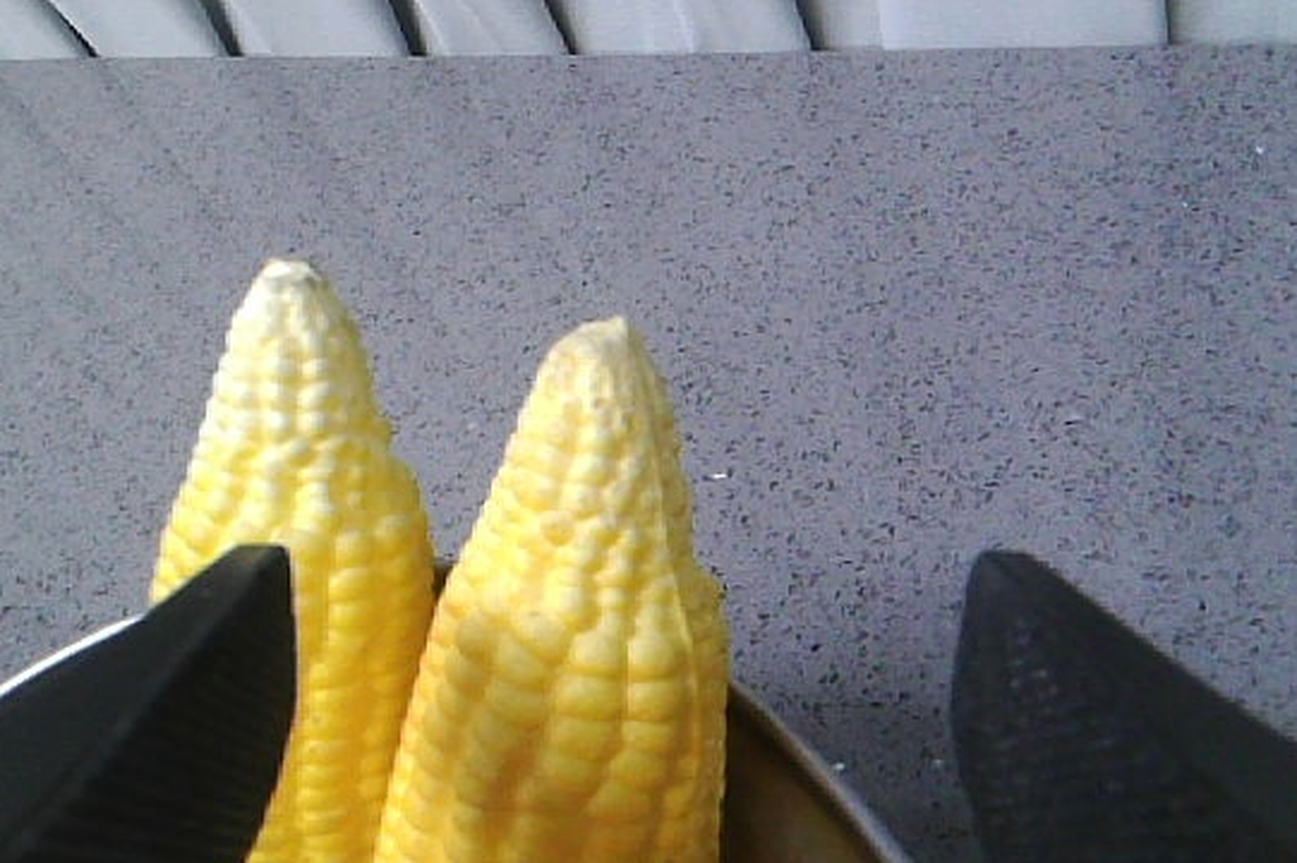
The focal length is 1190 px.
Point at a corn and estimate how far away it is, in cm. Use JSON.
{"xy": [552, 809], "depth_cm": 13.8}
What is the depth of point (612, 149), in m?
0.481
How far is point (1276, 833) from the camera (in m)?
0.071
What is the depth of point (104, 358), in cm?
51.0
